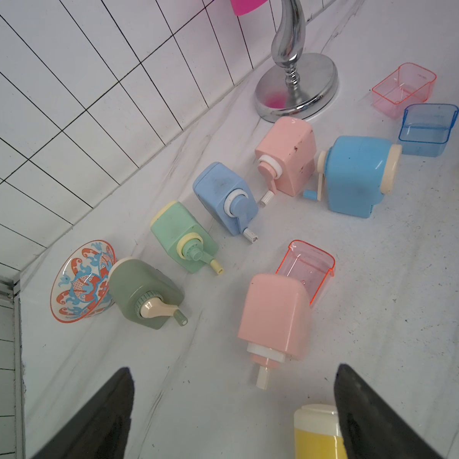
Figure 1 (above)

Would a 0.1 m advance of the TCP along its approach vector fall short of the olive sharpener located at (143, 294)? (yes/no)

Yes

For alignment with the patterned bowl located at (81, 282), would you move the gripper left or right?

Left

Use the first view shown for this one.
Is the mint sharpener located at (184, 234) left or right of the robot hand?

Left

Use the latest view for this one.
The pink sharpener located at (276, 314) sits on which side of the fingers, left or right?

Right

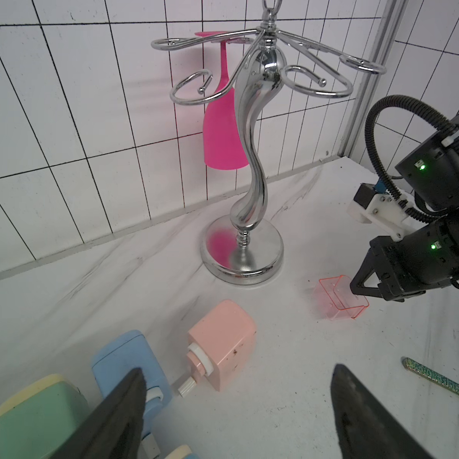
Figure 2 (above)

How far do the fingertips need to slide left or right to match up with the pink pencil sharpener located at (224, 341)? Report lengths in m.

Left by 0.004 m

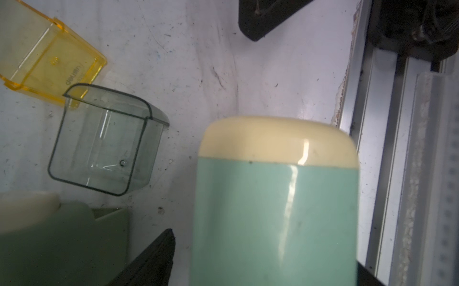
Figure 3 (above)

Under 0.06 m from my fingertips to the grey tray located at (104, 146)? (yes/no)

No

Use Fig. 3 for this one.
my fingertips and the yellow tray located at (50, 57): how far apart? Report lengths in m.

Roughly 0.149 m

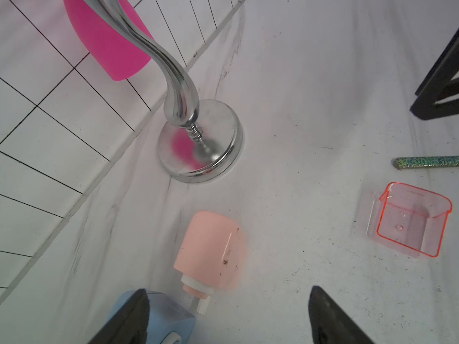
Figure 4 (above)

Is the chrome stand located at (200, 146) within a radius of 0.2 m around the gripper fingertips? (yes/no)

No

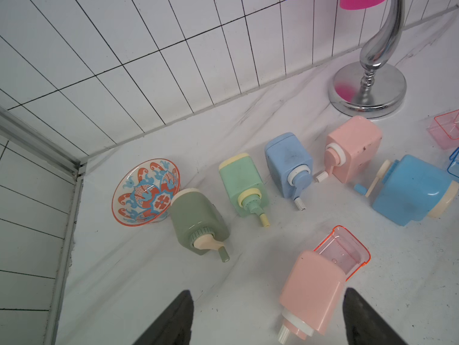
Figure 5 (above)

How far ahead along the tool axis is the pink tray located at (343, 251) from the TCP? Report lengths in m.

Roughly 0.154 m

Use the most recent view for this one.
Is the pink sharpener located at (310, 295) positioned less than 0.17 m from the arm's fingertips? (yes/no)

Yes

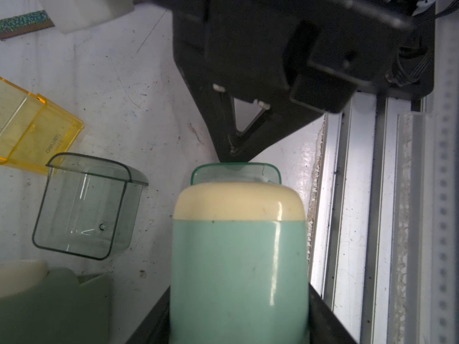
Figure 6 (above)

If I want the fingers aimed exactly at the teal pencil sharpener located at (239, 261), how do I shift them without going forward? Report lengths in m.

Right by 0.002 m and up by 0.036 m

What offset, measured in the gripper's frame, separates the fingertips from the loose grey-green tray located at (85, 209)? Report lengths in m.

Left by 0.108 m, up by 0.003 m and forward by 0.058 m

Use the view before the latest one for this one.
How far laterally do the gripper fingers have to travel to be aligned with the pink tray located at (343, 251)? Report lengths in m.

Right by 0.119 m

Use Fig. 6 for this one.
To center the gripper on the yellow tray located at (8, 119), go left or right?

Left

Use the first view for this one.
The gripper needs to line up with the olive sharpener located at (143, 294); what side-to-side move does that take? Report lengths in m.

Left by 0.091 m

